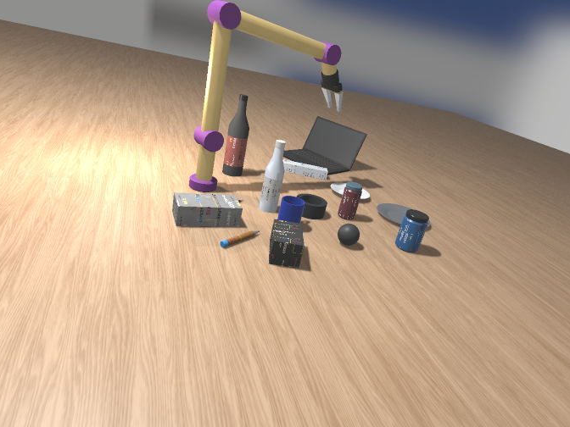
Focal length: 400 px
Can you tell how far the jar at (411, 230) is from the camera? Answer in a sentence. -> The jar at (411, 230) sits 1.19 m from the camera.
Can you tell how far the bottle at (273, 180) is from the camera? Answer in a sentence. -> The bottle at (273, 180) sits 1.25 m from the camera.
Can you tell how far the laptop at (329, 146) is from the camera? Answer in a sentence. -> The laptop at (329, 146) sits 2.01 m from the camera.
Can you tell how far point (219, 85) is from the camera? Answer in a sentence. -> Point (219, 85) sits 1.22 m from the camera.
